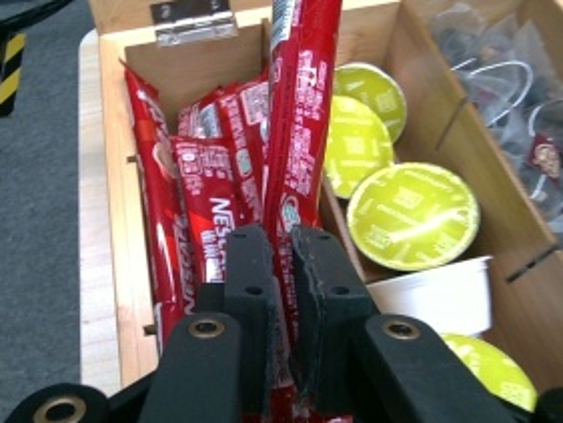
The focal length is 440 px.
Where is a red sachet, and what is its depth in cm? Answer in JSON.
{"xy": [173, 289], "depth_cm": 14.2}
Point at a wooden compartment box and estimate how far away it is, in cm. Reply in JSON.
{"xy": [553, 333], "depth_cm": 15.5}
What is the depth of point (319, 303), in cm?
8.0
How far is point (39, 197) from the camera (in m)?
1.01
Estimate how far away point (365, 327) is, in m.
0.07
